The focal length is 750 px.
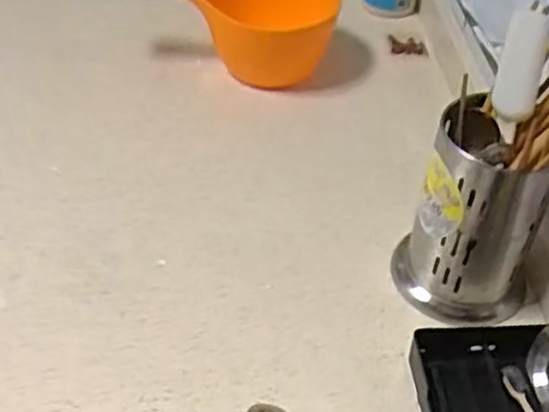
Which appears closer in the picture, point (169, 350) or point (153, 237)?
point (169, 350)

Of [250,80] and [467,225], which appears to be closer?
[467,225]

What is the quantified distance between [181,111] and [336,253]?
0.873 feet

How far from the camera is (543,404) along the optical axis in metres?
0.557

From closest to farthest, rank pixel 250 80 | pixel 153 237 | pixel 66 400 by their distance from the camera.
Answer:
pixel 66 400 → pixel 153 237 → pixel 250 80

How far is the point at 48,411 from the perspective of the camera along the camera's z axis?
1.863 feet

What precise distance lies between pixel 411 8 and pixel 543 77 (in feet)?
1.614

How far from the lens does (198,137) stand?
83.0 cm

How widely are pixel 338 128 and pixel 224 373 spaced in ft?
1.196

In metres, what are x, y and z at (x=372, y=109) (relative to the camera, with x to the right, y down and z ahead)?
(0.114, -0.112, 0.880)

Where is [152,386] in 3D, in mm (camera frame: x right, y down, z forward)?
(-97, 144, 587)

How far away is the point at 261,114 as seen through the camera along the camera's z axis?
0.877 metres

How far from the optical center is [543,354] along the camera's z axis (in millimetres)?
584

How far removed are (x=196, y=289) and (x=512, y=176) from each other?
286 mm

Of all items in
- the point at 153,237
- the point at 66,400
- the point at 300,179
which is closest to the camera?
the point at 66,400

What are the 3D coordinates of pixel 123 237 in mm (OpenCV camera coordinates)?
(-143, 30, 706)

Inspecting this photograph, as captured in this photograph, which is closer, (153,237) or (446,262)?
(446,262)

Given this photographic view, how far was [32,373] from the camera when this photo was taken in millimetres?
594

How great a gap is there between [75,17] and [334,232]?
55.9 centimetres

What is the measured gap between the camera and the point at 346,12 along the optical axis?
1.063 metres

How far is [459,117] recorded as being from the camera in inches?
23.90

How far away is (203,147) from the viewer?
0.817m

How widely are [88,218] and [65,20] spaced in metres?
0.468
